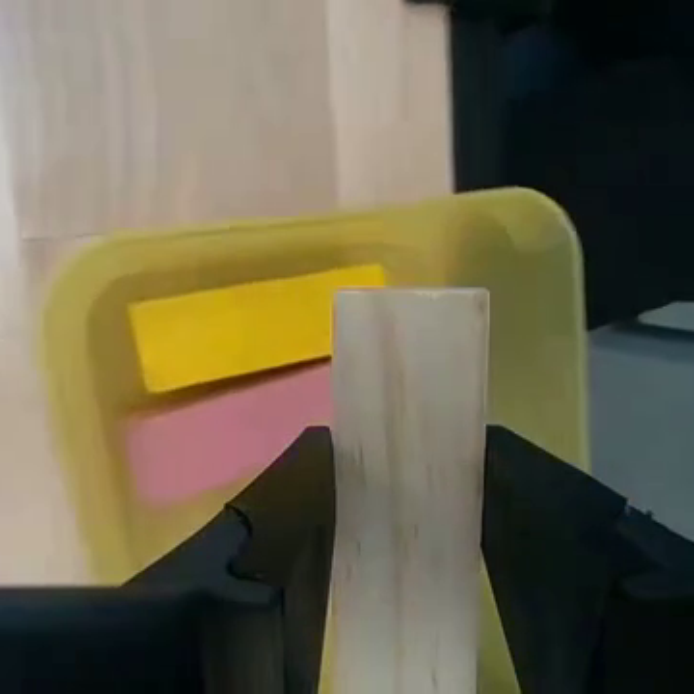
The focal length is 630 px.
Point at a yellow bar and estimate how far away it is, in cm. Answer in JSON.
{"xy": [253, 330], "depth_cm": 18.1}
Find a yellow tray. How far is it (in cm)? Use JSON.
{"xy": [80, 330], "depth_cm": 17.4}
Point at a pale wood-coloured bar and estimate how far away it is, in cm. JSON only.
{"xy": [411, 376], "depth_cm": 9.6}
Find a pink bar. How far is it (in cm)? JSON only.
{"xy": [218, 434], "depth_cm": 18.9}
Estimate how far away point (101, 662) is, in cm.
3.6
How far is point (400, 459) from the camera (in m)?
0.10
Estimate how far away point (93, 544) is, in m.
0.18
